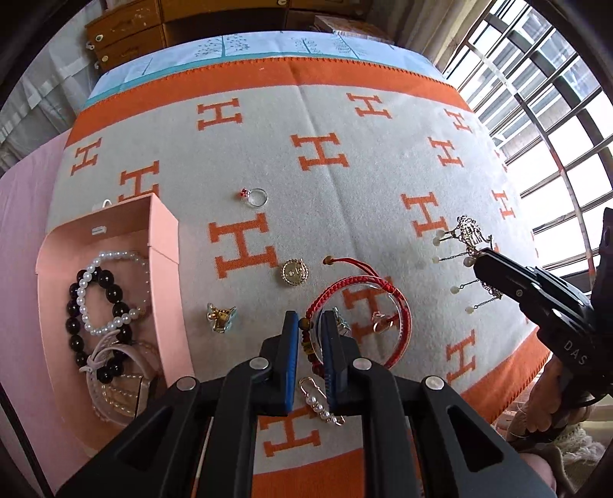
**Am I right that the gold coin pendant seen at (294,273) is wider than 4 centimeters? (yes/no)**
no

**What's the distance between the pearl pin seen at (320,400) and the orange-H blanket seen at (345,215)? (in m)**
0.149 meters

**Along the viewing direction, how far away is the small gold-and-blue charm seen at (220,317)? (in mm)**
146 millimeters

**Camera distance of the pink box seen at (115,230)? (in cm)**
14.0 centimeters

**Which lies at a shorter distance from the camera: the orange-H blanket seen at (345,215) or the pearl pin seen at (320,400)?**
the pearl pin

